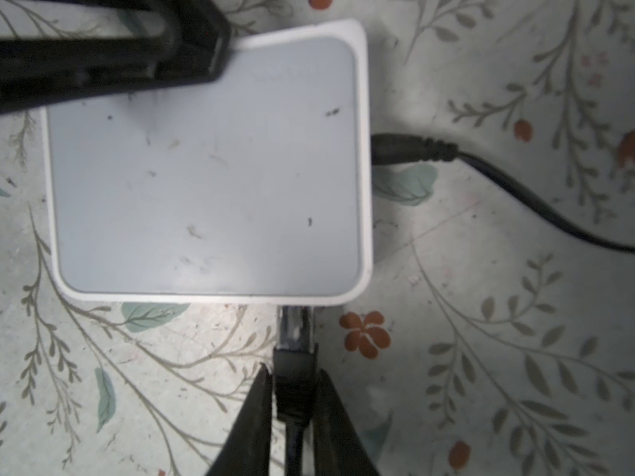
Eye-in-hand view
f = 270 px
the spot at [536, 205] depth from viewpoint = 88 mm.
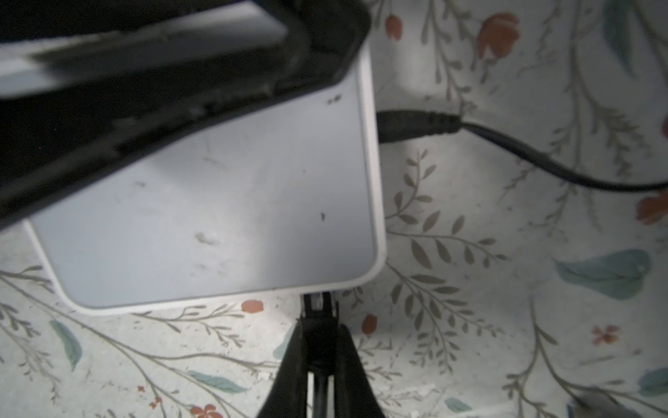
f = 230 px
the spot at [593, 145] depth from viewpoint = 75 mm.
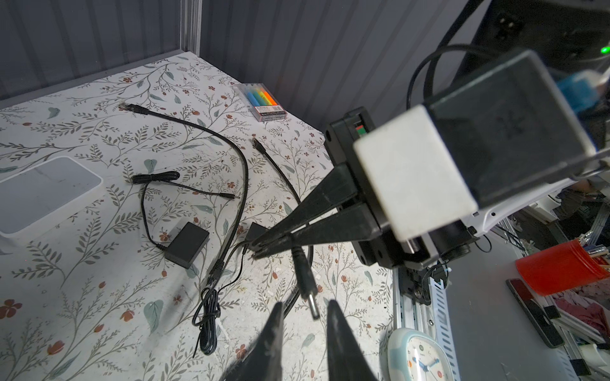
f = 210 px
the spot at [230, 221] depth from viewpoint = 368 mm.
